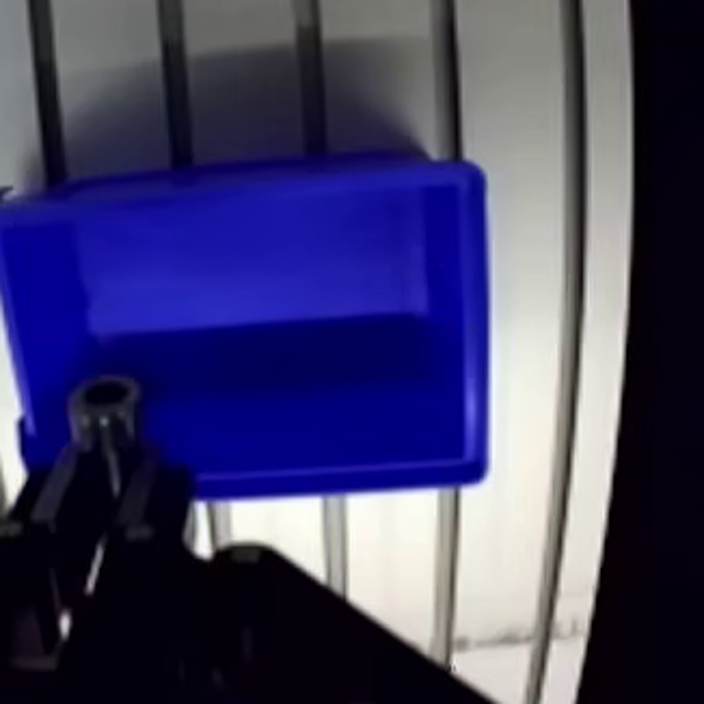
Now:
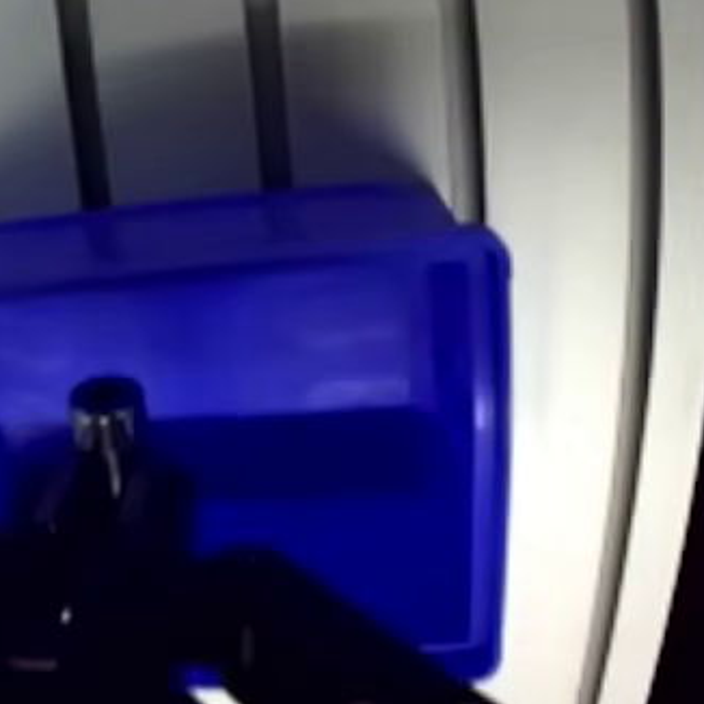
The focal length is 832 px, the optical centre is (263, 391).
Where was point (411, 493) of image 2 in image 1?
[412, 375]
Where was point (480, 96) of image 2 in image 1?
[458, 89]
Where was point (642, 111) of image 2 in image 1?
[572, 100]
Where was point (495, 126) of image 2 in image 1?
[469, 109]
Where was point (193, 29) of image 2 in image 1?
[259, 37]
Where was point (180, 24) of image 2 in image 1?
[250, 34]
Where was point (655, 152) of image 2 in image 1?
[582, 128]
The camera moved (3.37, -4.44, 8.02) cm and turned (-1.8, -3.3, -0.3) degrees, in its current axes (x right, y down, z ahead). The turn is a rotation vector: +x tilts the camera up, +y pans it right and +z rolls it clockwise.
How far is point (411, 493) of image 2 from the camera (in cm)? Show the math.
Match in image 1: (412, 375)
Lens distortion: small
Without the rotation = (412, 375) rotated by (1.8, 3.3, 0.3) degrees = (462, 349)
Parallax in y = 349 − 493 = -144 px
Pixels from centre = 349 − 391 = -42 px
Depth = (focal length × move down − pixels from centre × move ahead) ÷ parallax = (832 × (-4.44) − (-42) × 8.02) ÷ (-144) = (-3694.08 − (-336.84)) ÷ (-144) = -3357.24 ÷ (-144) = 23.3 cm
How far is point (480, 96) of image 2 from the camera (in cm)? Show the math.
Match in image 1: (458, 89)
Lens distortion: too large to triangulate
Depth ≈ 19.8 cm
